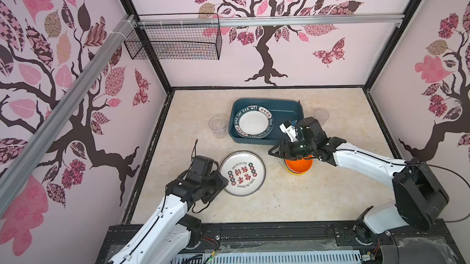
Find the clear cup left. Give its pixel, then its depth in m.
(218, 123), 1.047 m
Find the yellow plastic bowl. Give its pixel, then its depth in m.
(294, 173), 0.849 m
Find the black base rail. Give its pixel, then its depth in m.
(431, 245), 0.738 m
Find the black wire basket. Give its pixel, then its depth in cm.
(142, 43), 99.6 cm
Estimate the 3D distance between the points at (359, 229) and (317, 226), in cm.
17.0
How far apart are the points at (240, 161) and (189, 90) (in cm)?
57.5
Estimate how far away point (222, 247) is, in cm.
73.8
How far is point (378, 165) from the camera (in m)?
0.507
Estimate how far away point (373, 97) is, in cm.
124.2
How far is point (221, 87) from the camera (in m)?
1.284
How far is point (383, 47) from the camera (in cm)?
108.4
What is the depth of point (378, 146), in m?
0.986
